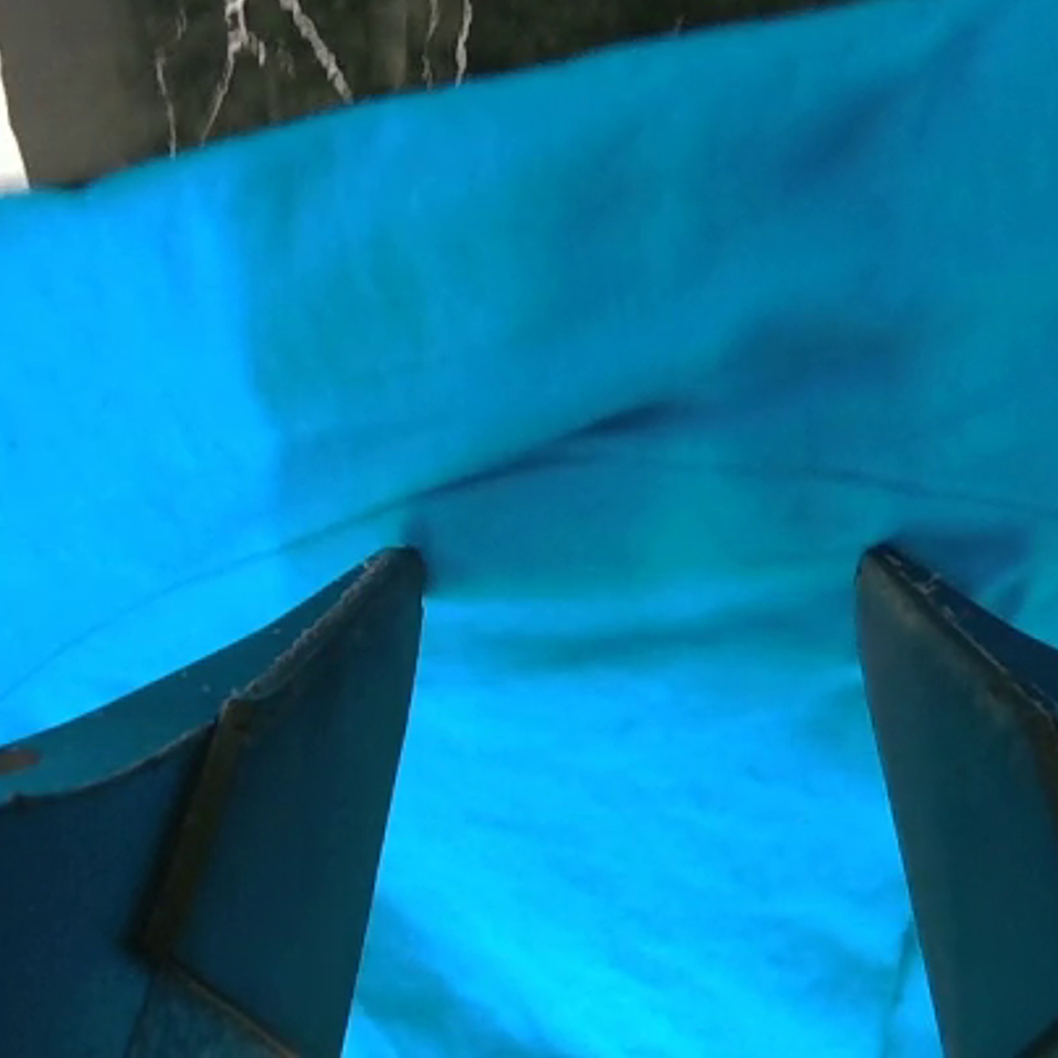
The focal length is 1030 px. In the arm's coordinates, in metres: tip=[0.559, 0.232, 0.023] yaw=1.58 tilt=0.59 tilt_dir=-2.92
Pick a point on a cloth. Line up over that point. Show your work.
Cloth: pixel (663, 323)
Where the gripper would land: (637, 566)
Offset right in the image: about 0.004 m
Offset up in the image: about 0.037 m
Image right, in the arm's axes = (cos(yaw), sin(yaw)) = (cos(1.58), sin(1.58)) = (-0.009, 1.000)
Image up, in the arm's axes = (-sin(yaw), cos(yaw)) = (-1.000, -0.009)
Move = offset right * image right + offset up * image up = 0.004 * (-0.009, 1.000) + 0.037 * (-1.000, -0.009) = (-0.037, 0.004) m
Goal = tip + move = (0.559, 0.232) + (-0.037, 0.004) = (0.522, 0.236) m
Distance to move = sqrt((-0.037)^2 + 0.004^2) = 0.037 m
Lined up to begin with (within 0.02 m)? 0.037 >= 0.02, so no
